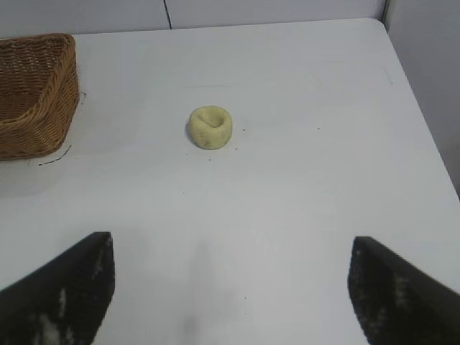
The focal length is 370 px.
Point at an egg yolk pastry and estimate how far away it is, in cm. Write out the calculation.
Location: (210, 127)
Endpoints: (187, 127), (232, 127)
Span in pixels = 232 - 187 = 45 px
Actual span ~ 6.0 cm
Depth = focal length * actual span / span in pixels = 370 * 6.0 / 45 = 49.3 cm
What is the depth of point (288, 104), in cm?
53.6
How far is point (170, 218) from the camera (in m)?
0.413
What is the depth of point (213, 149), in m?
0.482
